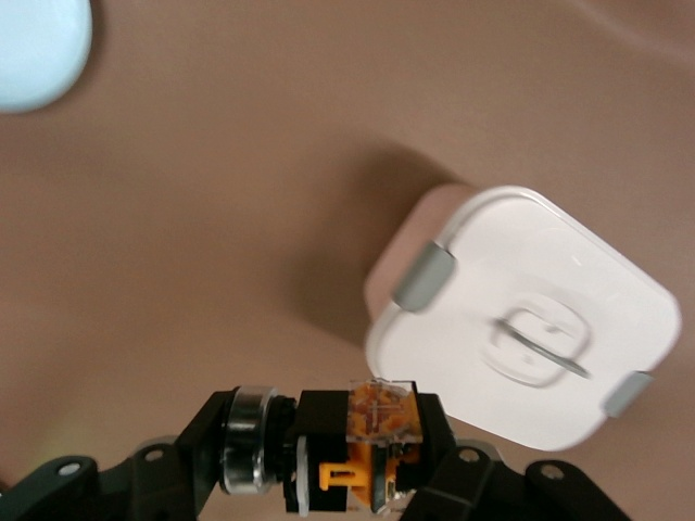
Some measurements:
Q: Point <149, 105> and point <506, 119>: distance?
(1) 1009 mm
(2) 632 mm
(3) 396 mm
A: (3)
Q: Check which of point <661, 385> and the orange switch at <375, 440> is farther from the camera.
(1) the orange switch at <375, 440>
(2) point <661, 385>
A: (2)
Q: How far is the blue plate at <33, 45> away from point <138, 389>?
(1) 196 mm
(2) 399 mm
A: (2)
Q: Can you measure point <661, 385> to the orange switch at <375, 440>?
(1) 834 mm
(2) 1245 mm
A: (1)
